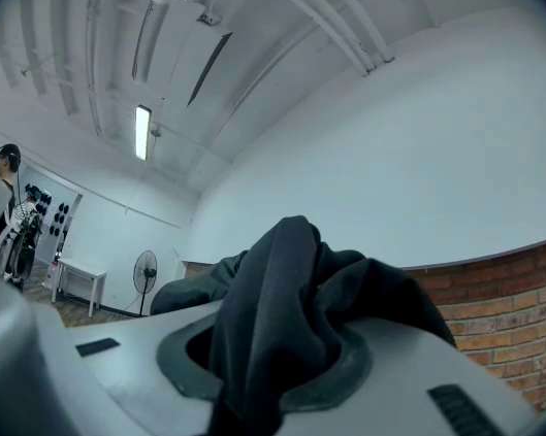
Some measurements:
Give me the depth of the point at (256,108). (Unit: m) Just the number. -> 1.57
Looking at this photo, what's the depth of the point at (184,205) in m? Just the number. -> 3.26
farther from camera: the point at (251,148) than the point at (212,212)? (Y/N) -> N.
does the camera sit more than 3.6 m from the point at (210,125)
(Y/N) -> N.
